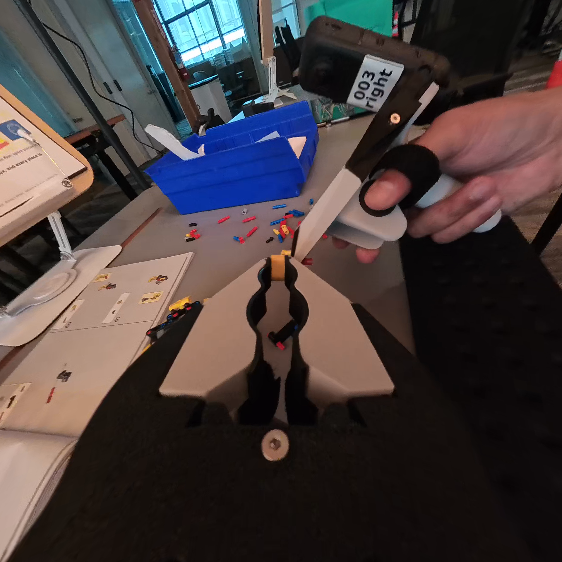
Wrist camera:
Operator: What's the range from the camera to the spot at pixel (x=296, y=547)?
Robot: 1.5 inches
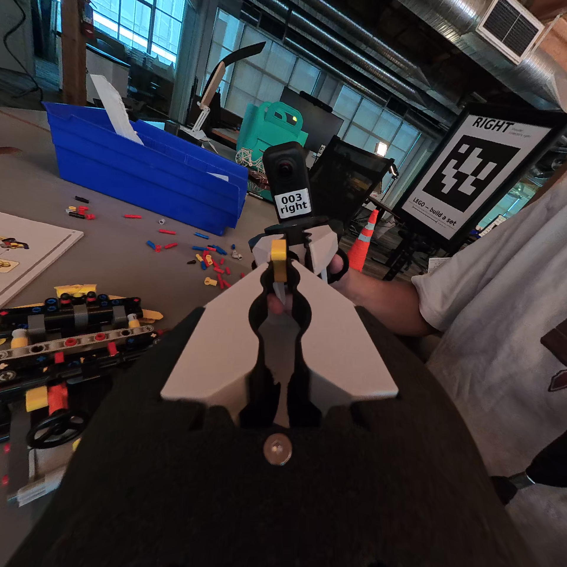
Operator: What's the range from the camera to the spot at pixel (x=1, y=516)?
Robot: 4.5 inches
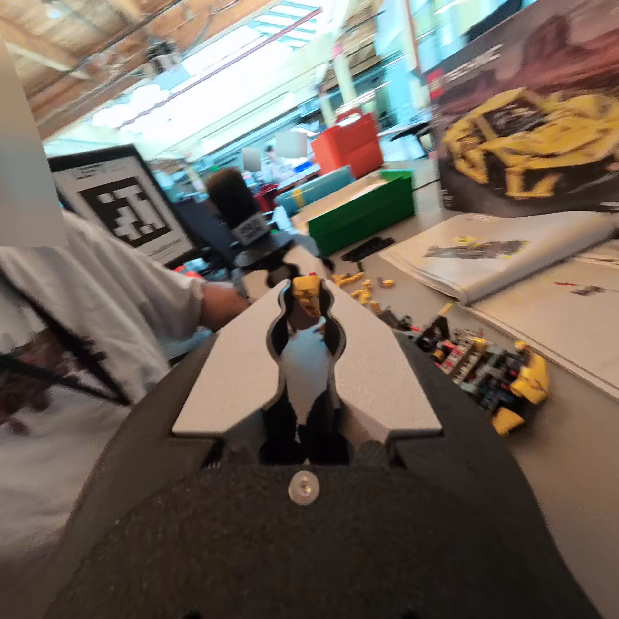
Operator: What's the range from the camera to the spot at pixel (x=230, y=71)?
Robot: 195.5 inches
